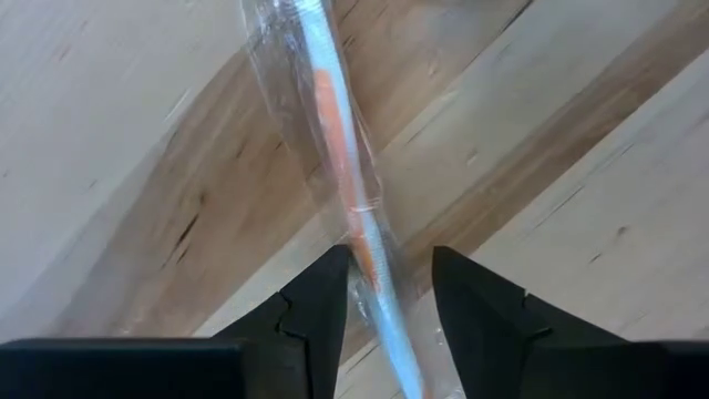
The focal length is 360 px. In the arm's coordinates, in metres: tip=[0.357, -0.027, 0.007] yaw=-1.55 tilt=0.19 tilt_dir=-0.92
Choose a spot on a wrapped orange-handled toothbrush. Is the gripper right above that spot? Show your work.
Wrapped orange-handled toothbrush: pixel (346, 166)
Spot straight below the gripper: (389, 265)
Gap right in the image ≈ -0.014 m
Gap up in the image ≈ 0.031 m
Image right, in the arm's axes = (cos(yaw), sin(yaw)) = (cos(-1.55), sin(-1.55)) = (0.021, -1.000)
Image up, in the arm's axes = (-sin(yaw), cos(yaw)) = (1.000, 0.021)
Move = gap right · image right + gap up · image up = -0.014 · (0.021, -1.000) + 0.031 · (1.000, 0.021) = (0.031, 0.015) m
Target = tip + move = (0.357, -0.027) + (0.031, 0.015) = (0.388, -0.012) m
Length of the move = √(0.031² + 0.015²) = 0.034 m
Lined up (within 0.02 m)? 0.034 ≥ 0.02, so no
